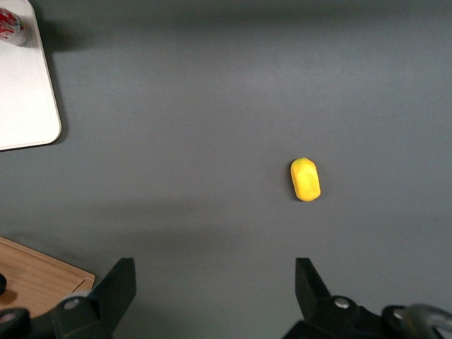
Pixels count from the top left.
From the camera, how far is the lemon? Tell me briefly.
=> Estimated at 19.2 inches.
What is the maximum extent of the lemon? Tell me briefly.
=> Best guess, 3.3 inches.
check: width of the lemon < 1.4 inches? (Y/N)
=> N
